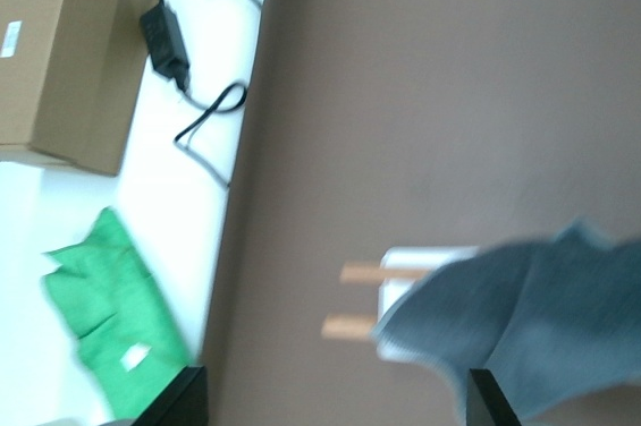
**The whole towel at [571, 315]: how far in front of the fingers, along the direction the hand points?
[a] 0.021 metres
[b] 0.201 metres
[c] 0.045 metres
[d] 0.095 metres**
d

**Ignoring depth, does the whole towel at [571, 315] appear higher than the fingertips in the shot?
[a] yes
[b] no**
a

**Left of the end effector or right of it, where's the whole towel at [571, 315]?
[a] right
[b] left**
a

